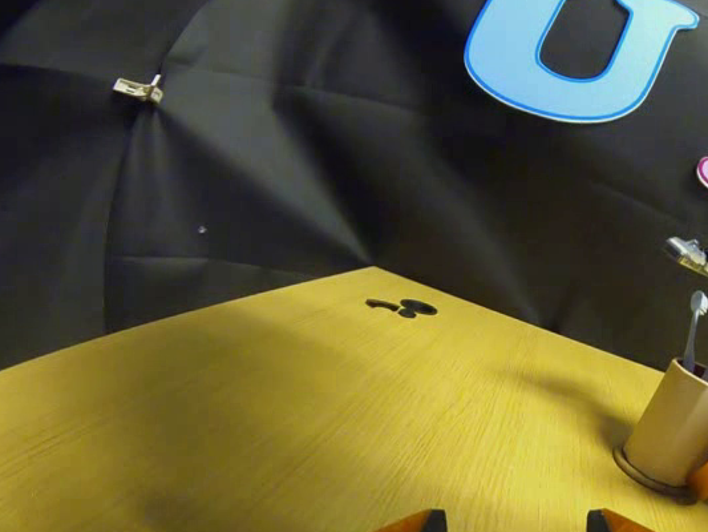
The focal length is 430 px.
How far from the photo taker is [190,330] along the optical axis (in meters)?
0.360

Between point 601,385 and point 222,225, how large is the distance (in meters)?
0.637

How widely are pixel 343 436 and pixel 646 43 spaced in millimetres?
679

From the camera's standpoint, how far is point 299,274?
739 millimetres

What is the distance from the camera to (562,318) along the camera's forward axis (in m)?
0.623

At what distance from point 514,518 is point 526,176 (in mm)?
529

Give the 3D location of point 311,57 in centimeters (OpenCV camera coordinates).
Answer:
(-10.9, -39.3, 64.9)

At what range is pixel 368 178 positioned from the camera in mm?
673

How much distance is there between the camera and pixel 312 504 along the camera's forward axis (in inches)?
7.43

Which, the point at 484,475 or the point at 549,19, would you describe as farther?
the point at 549,19

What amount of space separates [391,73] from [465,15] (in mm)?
156

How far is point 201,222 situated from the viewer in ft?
2.270

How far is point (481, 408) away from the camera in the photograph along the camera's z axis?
327 mm

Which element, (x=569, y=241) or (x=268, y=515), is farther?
(x=569, y=241)

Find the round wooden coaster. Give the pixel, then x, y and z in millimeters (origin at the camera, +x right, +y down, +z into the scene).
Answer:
(632, 471), at (206, 183, 241)

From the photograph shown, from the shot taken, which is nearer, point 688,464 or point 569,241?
point 688,464

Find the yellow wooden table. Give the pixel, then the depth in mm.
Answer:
(235,439), 232 mm

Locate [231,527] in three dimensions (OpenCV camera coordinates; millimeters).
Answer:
(-72, 129, 162)

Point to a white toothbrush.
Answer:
(698, 310)

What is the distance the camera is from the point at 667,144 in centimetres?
46.9

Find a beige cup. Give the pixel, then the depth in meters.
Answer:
(690, 428), 0.217 meters
